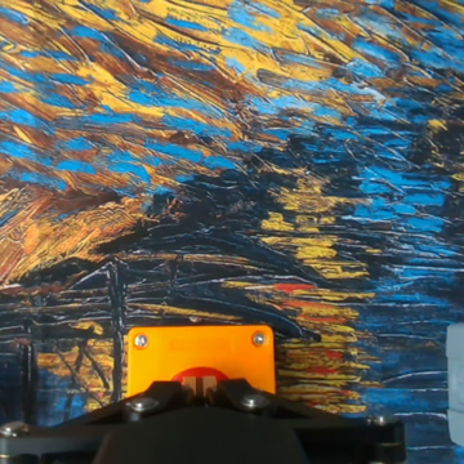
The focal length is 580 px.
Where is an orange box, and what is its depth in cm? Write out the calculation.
Location: (230, 348)
Edges: (127, 360), (273, 359)
Size in the image = sqrt((273 - 127)^2 + (360 - 359)^2) = 146 px
Real size: about 7.1 cm
Depth = focal length * real size / size in the image = 580 * 7.1 / 146 = 28.2 cm
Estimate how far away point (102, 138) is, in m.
0.366
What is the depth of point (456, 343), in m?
0.338
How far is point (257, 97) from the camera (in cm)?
37.5
